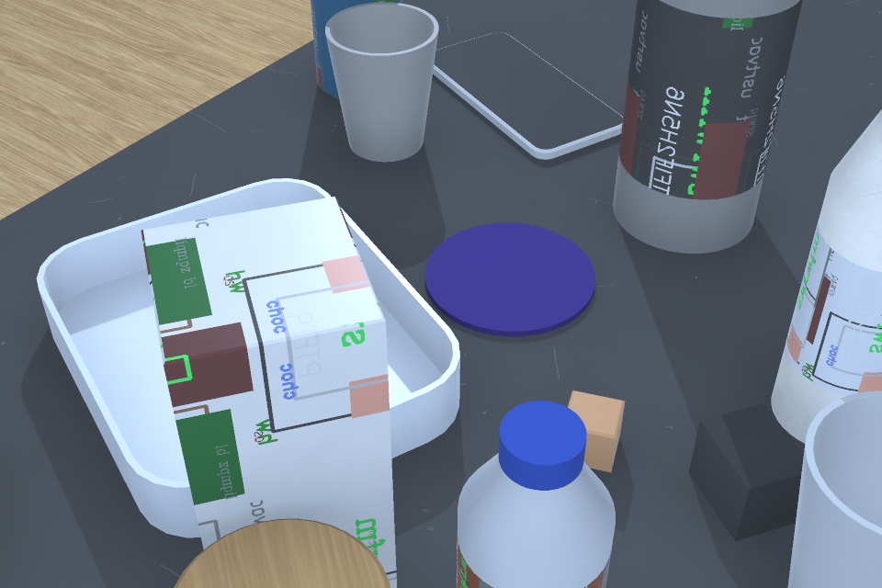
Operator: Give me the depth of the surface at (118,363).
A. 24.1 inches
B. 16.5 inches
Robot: A
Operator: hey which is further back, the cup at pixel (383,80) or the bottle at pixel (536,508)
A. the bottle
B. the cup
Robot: B
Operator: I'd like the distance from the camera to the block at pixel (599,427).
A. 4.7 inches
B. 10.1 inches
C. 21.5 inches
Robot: C
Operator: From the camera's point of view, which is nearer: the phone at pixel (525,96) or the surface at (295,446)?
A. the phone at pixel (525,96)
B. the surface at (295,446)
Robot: B
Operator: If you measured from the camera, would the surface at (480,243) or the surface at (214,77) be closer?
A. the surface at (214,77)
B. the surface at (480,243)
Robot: B
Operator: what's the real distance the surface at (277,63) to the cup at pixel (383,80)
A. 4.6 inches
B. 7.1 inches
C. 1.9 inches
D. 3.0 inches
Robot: B
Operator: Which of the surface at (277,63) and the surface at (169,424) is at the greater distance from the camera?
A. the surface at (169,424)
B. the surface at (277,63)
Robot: B
